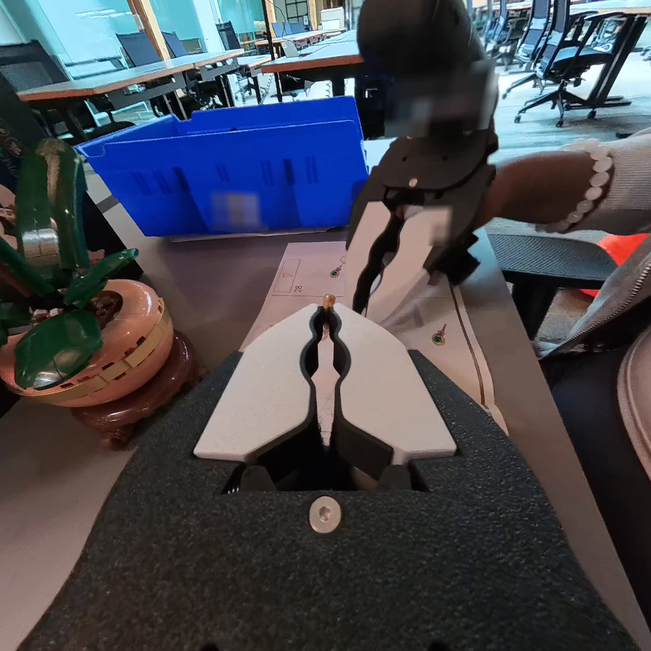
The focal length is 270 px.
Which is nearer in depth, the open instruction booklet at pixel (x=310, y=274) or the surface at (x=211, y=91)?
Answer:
the open instruction booklet at pixel (x=310, y=274)
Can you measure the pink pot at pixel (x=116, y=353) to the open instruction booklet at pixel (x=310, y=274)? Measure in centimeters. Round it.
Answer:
around 18 cm
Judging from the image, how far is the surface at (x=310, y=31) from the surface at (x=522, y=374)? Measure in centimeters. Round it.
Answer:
around 687 cm
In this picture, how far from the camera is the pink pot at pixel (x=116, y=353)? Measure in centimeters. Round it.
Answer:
around 14 cm
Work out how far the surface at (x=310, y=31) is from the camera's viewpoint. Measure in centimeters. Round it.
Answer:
around 473 cm
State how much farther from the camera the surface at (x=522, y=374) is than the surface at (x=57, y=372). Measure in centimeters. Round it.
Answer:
around 7 cm
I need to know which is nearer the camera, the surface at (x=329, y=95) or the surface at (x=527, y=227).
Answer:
the surface at (x=527, y=227)
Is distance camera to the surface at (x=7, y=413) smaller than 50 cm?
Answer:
yes
